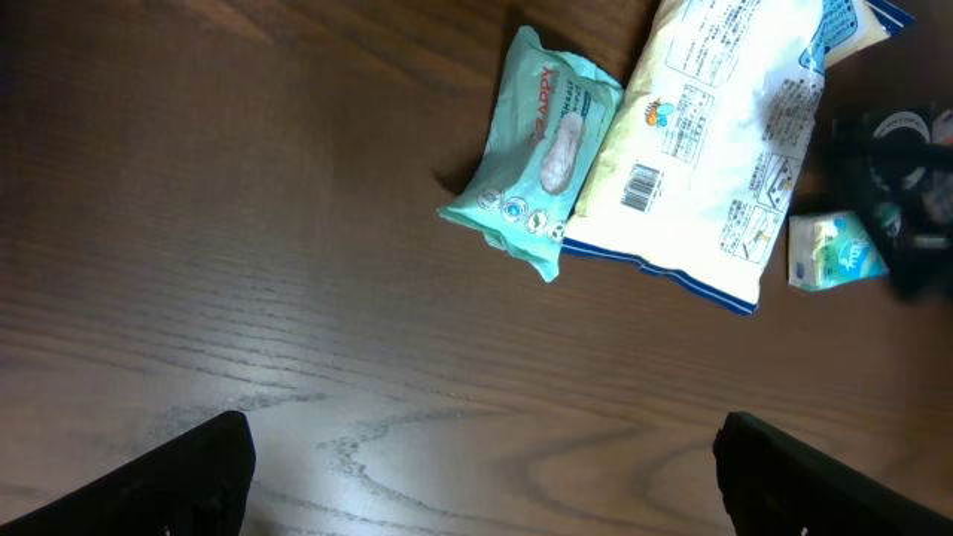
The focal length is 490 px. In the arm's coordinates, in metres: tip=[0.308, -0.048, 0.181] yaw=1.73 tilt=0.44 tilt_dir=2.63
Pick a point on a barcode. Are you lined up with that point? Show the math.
Barcode: at (644, 180)
Where the gripper would land: (382, 290)
Error right in the image ≈ 0.139 m
Error up in the image ≈ 0.064 m
Image right, in the arm's axes = (cos(yaw), sin(yaw)) = (cos(1.73), sin(1.73)) = (-0.159, 0.987)
Image up, in the arm's axes = (-sin(yaw), cos(yaw)) = (-0.987, -0.159)
Move = error right × image right + error up × image up = 0.139 × (-0.159, 0.987) + 0.064 × (-0.987, -0.159) = (-0.085, 0.127) m
New position = tip + move = (0.308, -0.048) + (-0.085, 0.127) = (0.223, 0.079) m
Distance to move = √((-0.085)² + 0.127²) = 0.153 m
Lined up (within 0.02 m)? 0.153 ≥ 0.02, so no
